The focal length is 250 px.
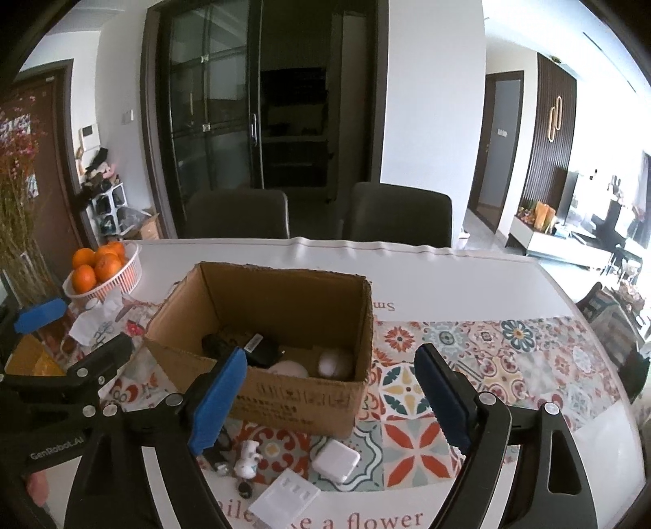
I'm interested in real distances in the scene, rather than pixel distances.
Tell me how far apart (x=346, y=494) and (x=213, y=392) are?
0.828 ft

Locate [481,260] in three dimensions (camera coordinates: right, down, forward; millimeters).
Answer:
(438, -57, 626)

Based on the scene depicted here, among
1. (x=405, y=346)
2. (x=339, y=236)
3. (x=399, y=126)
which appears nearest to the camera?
(x=405, y=346)

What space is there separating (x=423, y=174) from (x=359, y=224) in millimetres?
778

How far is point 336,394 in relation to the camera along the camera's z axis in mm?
191

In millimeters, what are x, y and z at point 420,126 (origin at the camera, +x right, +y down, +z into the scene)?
(500, -848, 1128)

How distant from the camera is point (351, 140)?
1.399 metres

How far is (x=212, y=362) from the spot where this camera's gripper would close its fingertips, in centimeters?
12.5

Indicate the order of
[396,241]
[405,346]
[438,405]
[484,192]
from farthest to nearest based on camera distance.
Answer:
[484,192] > [396,241] > [405,346] > [438,405]

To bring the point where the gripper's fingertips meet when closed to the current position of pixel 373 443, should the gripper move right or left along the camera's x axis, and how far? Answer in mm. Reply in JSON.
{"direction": "right", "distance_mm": 55}

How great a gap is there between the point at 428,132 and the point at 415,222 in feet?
2.497

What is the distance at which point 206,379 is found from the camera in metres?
0.083

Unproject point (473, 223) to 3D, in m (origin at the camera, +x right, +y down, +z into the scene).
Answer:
(1.832, -0.720, 2.750)

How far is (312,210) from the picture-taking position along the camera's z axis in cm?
208.6

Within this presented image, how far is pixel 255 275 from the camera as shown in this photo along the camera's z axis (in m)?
0.309

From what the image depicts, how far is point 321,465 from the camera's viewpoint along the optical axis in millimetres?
220

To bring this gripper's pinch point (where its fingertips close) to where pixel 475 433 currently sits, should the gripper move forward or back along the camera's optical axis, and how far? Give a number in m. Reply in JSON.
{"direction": "back", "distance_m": 0.072}

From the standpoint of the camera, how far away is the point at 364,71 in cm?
110.6

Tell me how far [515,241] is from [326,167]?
2119 mm

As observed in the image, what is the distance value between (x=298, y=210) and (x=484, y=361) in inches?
79.39

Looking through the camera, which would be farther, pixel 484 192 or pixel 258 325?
pixel 484 192

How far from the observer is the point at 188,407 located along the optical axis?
0.067m

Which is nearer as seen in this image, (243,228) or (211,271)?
(211,271)

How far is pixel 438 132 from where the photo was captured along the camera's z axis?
1138 mm

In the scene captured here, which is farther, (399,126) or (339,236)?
(339,236)

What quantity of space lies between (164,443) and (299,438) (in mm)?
269

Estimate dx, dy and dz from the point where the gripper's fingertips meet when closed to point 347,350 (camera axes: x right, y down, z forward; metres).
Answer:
(0.025, 0.066, 0.229)
